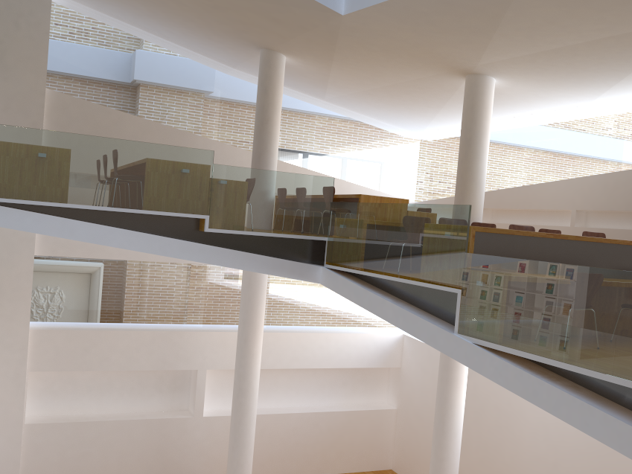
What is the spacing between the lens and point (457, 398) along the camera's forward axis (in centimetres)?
976

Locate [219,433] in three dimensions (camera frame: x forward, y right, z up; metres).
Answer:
(12.68, -1.86, -3.81)

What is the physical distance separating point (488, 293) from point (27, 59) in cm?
869

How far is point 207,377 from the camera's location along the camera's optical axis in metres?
13.0

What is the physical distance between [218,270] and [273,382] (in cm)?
270

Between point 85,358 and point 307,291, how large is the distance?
451 centimetres

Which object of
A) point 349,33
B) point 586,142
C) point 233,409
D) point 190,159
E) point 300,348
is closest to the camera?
point 190,159

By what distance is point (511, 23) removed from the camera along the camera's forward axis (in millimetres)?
7458

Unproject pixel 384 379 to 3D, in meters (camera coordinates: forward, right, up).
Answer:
(14.67, 1.52, -3.16)

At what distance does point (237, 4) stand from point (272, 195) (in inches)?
116

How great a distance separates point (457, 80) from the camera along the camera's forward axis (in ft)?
33.4

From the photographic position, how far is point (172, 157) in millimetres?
7583

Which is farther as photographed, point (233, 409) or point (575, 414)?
point (233, 409)

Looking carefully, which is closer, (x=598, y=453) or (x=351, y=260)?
(x=351, y=260)

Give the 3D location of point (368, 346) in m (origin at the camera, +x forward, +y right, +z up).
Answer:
(13.97, 1.12, -2.32)

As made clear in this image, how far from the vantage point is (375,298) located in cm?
739

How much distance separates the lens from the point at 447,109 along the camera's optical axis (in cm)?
1198

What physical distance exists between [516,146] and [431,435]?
585 cm

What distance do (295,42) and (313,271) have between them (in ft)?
12.3

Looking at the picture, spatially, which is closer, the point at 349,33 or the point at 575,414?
the point at 575,414

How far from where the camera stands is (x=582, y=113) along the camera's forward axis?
10.4 m

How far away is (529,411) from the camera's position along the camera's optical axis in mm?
10797

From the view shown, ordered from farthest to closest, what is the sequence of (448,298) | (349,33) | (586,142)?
(586,142)
(349,33)
(448,298)
